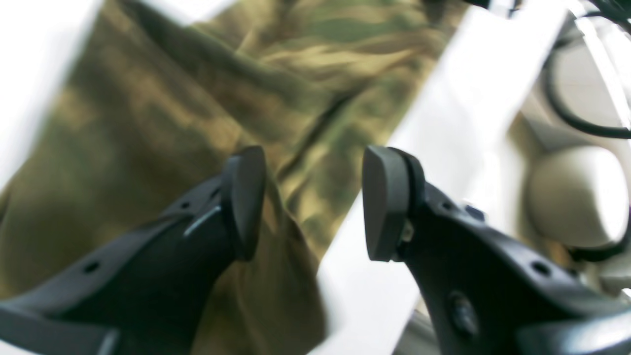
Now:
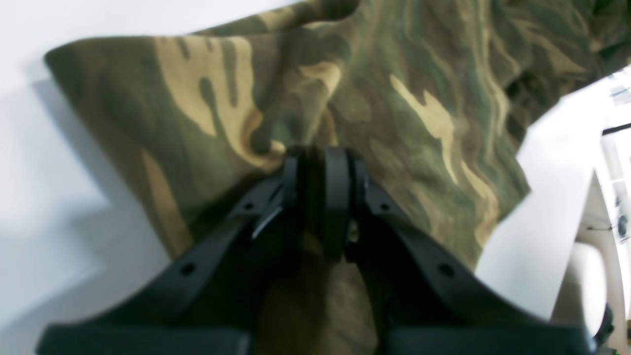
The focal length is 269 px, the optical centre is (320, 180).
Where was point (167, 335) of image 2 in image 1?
on the gripper
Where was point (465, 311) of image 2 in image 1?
on the gripper
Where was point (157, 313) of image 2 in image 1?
on the gripper
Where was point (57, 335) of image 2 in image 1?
on the gripper
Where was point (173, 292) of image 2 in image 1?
on the gripper
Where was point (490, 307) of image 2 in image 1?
on the gripper
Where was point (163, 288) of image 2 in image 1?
on the gripper
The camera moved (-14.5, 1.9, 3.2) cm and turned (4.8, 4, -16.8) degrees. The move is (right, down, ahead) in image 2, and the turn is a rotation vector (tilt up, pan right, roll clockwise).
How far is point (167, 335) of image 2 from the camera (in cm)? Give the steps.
Match in image 1: it moves with the camera, so can't triangulate
Depth ≈ 4.1 cm
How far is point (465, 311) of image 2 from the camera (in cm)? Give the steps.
Match in image 1: it moves with the camera, so can't triangulate
Depth ≈ 5.1 cm
